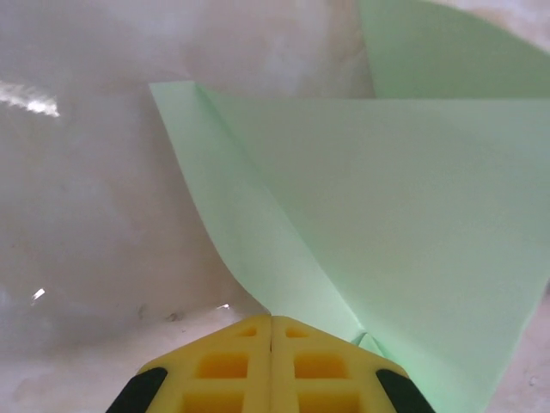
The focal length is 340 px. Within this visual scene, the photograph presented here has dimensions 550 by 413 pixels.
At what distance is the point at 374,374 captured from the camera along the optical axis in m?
0.062

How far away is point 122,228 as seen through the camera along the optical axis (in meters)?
0.089

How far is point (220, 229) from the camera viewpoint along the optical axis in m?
0.099

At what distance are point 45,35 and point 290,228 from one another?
79mm

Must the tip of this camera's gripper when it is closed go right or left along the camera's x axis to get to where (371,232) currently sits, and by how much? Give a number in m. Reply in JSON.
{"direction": "right", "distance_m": 0.034}

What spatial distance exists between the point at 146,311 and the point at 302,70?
81 mm

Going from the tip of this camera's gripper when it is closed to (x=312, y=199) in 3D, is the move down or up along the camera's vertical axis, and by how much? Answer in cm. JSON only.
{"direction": "up", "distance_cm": 3.7}

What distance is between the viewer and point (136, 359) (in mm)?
100

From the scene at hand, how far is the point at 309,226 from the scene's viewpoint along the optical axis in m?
0.109

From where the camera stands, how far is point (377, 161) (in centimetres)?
10.6

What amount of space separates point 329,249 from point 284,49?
63 mm

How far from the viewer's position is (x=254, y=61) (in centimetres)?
8.9

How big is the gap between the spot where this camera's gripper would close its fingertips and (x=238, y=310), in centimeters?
1.8

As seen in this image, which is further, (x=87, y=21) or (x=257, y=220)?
(x=257, y=220)

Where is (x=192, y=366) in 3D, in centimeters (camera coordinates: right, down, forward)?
(-1.5, 3.1, 6.5)

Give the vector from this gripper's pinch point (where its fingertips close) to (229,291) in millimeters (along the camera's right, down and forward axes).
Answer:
(-13, -9, 11)

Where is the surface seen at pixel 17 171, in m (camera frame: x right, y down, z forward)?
(-0.058, -0.009, 0.078)

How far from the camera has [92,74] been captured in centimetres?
7.8

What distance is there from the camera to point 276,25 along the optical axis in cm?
8.9

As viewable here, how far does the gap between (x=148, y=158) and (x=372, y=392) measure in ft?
0.236

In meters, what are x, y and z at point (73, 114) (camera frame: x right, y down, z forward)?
(-0.046, -0.022, 0.078)

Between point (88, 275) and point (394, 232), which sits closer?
point (88, 275)

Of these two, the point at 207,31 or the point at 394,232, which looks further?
the point at 394,232
